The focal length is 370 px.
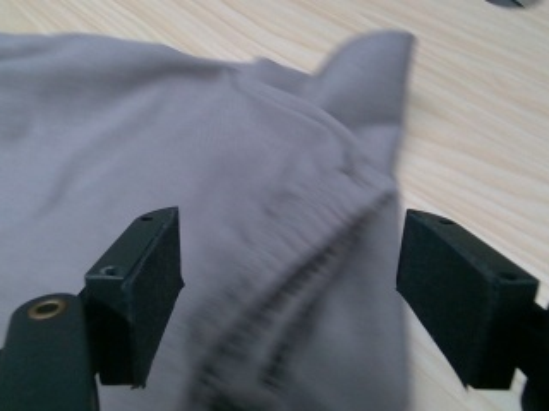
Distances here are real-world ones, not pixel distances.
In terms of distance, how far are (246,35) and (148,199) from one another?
0.138 meters

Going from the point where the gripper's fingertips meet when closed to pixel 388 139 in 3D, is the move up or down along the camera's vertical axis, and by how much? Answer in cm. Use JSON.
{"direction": "up", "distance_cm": 4.2}

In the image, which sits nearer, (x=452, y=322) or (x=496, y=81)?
(x=452, y=322)

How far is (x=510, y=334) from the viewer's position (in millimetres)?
69

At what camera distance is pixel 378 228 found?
0.593ft

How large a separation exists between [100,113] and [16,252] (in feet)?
0.286

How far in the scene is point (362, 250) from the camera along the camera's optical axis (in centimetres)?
17.6

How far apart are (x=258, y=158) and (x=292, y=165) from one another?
0.019 metres

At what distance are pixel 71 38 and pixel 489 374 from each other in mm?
274

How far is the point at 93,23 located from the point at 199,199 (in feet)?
0.553

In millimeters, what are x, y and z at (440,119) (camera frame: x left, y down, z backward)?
(-94, -49, -217)

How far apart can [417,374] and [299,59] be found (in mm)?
189

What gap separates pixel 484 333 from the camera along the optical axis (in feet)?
0.227

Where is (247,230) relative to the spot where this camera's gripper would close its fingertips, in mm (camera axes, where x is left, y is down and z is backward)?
(15, 5, -67)

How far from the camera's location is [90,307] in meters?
0.066

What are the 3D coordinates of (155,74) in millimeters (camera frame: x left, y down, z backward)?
(73, -80, -223)

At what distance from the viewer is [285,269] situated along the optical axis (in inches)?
6.59

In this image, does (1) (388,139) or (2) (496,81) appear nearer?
(1) (388,139)

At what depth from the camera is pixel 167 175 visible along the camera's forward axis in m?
0.194

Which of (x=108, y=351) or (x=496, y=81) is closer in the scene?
(x=108, y=351)

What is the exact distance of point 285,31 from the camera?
25.3 cm

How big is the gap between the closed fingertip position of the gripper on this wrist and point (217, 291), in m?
0.066

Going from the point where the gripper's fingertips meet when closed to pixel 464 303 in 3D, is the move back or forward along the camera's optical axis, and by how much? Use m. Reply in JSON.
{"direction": "back", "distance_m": 0.038}

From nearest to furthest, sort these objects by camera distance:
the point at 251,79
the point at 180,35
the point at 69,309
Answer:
the point at 69,309 → the point at 251,79 → the point at 180,35

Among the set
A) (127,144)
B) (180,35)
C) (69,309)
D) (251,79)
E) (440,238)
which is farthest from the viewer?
(180,35)

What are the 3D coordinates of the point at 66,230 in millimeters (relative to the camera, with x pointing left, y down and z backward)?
(101, 12, -174)

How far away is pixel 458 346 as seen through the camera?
0.246 ft
